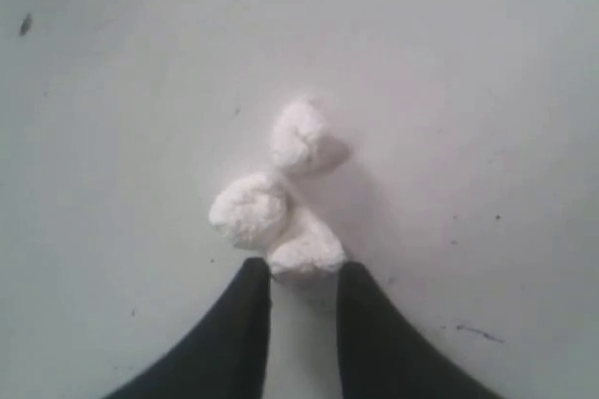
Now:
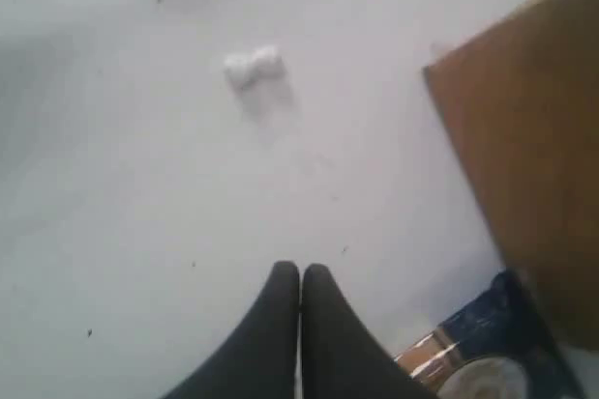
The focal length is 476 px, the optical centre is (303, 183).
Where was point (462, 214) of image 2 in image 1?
out of view
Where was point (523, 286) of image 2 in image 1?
out of view
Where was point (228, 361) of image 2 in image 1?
on the gripper
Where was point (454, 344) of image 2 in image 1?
out of view
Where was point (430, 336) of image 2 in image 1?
out of view
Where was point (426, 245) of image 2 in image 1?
out of view
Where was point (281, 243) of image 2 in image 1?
out of view
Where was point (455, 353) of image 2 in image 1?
out of view
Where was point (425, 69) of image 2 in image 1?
out of view
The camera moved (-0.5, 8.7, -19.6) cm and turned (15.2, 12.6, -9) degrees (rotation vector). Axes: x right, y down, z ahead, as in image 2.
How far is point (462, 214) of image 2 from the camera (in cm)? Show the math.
Same point in image 1: out of view, so can't triangulate
Depth ≈ 33.1 cm
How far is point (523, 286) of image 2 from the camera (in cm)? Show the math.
Same point in image 1: out of view, so can't triangulate
Depth ≈ 30.8 cm
